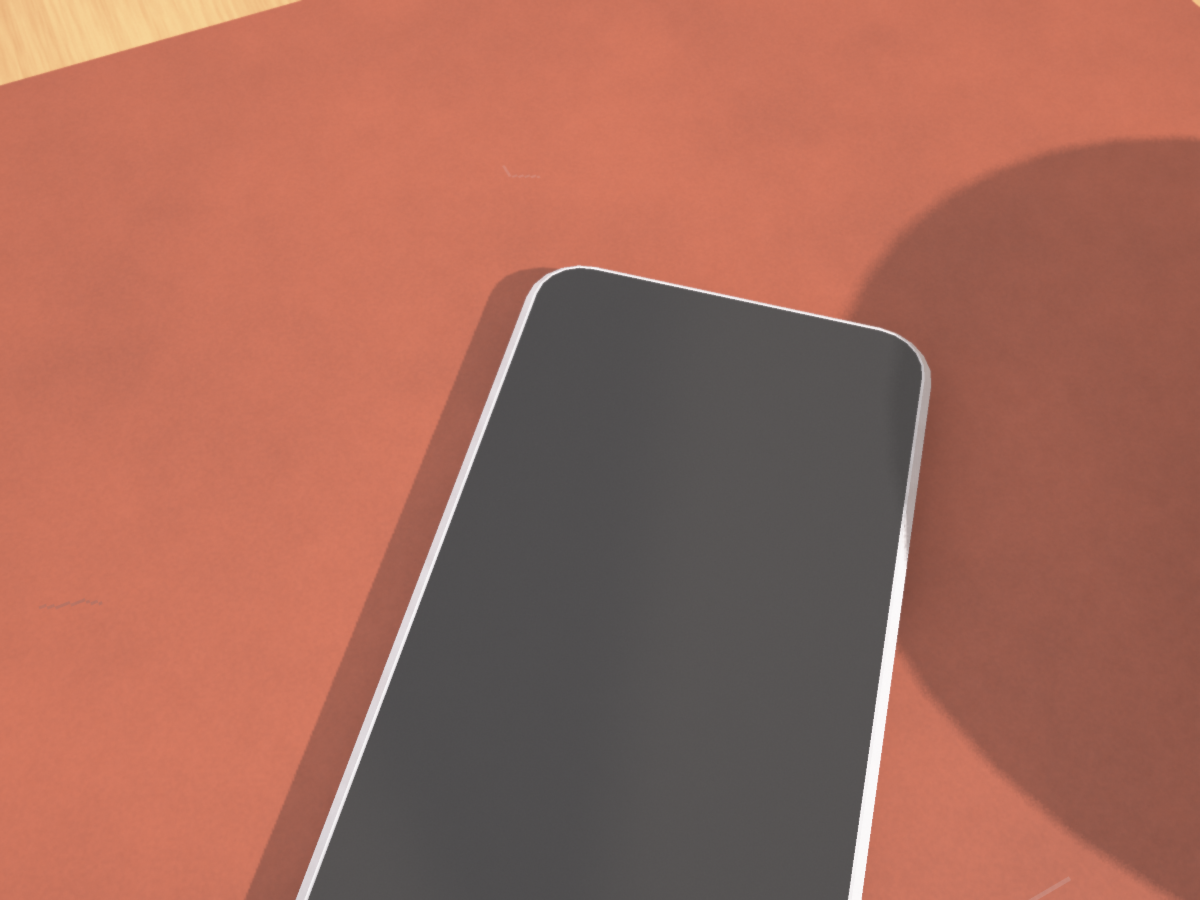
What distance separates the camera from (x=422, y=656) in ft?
0.574

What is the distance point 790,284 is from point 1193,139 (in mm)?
98

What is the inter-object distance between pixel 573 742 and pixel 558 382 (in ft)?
0.207

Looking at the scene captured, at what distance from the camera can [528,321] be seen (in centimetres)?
20.9

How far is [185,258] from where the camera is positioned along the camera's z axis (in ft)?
0.742

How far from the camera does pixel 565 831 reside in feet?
0.531

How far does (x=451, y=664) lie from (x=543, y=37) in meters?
0.152

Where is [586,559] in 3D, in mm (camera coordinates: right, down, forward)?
(-2, 17, 184)

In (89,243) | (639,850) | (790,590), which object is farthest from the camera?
(89,243)

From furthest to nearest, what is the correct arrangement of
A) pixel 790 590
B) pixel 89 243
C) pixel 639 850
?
1. pixel 89 243
2. pixel 790 590
3. pixel 639 850

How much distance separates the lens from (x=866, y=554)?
0.186 m

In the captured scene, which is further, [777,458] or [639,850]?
[777,458]

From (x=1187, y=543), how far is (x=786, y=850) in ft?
0.295

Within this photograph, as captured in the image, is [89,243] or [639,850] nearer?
[639,850]

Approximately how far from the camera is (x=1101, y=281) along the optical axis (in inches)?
8.98

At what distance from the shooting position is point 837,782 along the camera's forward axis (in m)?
0.166

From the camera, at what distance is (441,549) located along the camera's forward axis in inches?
7.27

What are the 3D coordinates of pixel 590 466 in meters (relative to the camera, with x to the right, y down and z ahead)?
(-0.002, 0.003, 0.193)

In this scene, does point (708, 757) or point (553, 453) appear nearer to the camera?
point (708, 757)

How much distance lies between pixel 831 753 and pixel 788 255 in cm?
10.2

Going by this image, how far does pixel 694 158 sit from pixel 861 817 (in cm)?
13.7

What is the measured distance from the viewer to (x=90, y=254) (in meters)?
0.226

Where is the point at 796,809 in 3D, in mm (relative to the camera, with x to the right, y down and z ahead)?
(27, 50, 164)
